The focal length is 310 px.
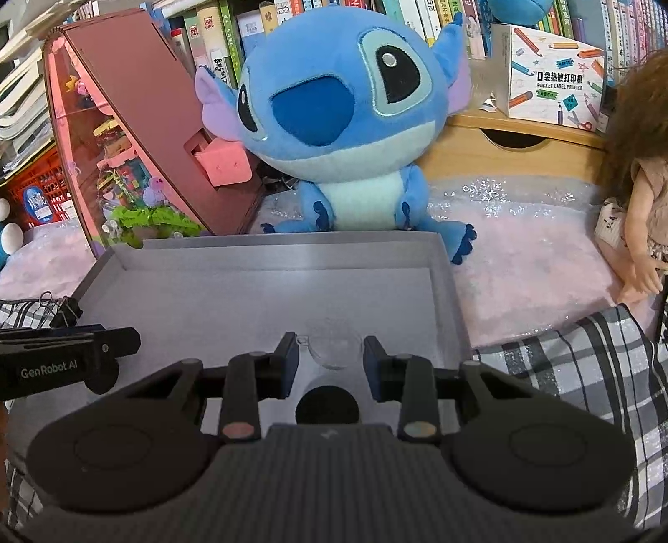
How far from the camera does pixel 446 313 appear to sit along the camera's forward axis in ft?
0.578

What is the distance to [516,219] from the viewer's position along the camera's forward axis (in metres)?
0.252

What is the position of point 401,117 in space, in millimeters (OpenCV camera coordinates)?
(40, -84, 158)

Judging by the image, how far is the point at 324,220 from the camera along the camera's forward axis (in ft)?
0.727

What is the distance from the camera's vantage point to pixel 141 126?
0.599 ft

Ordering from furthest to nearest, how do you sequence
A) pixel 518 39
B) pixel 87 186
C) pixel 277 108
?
1. pixel 87 186
2. pixel 518 39
3. pixel 277 108

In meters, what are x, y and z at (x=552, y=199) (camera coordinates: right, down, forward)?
(0.228, -0.069, 0.254)

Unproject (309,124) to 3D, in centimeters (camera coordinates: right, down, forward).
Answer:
(-1.2, -7.9, 16.1)

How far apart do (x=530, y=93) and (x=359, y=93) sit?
0.207 meters

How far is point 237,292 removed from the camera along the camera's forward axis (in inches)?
8.86

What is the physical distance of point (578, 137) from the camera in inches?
8.84

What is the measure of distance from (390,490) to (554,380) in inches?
6.18

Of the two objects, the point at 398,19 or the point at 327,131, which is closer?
the point at 327,131

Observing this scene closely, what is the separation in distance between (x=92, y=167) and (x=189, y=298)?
0.164 metres

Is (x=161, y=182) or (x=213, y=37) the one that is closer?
(x=161, y=182)

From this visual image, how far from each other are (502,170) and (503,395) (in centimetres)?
26.8

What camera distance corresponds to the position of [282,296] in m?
0.218

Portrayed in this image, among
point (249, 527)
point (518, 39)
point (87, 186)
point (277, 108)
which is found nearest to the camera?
point (249, 527)

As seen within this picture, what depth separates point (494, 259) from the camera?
0.742 ft

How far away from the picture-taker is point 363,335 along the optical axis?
0.189m

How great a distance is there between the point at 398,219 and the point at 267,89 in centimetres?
12.2

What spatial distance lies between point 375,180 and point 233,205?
0.133 meters

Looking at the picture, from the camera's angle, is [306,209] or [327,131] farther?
[306,209]
